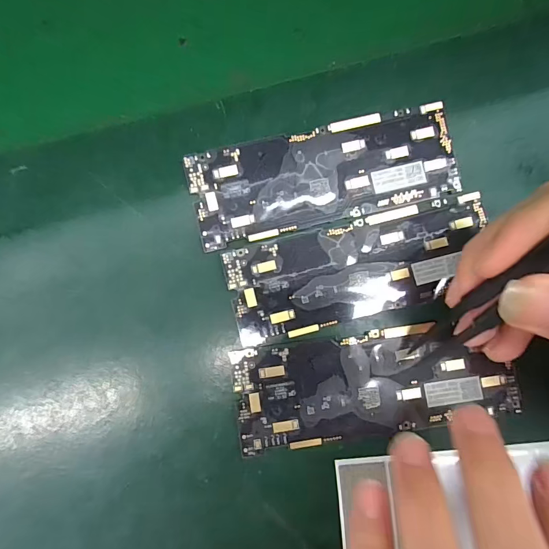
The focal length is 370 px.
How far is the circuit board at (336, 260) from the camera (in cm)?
17.2
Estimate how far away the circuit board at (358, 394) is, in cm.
16.6
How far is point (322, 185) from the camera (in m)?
0.173
